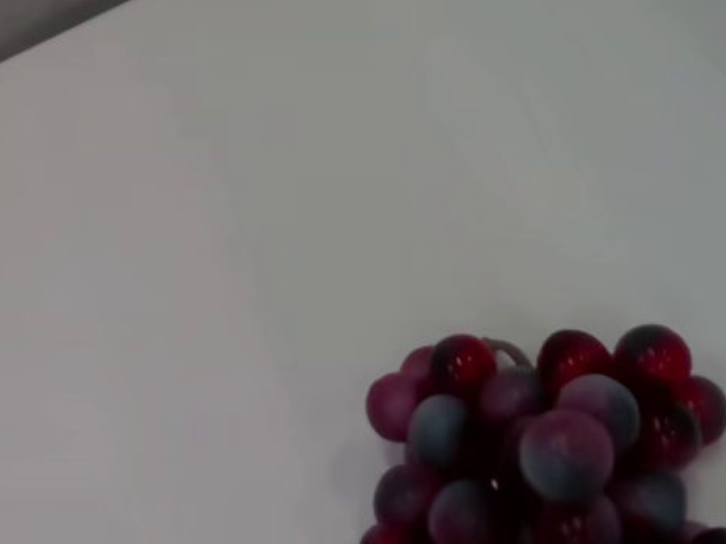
Say how much deeper the spot at (187, 101) sits than the spot at (583, 527). In millimetres, please. Digits only. 157
What distance is the spot at (725, 53) from the camera at? In millimetres, please. Digits only. 332
What depth would a depth sensor at the camera report for the spot at (83, 299)? In millimetres, please. Digits only. 334
distance camera the spot at (510, 166)
In millimetres, please. Digits only. 325
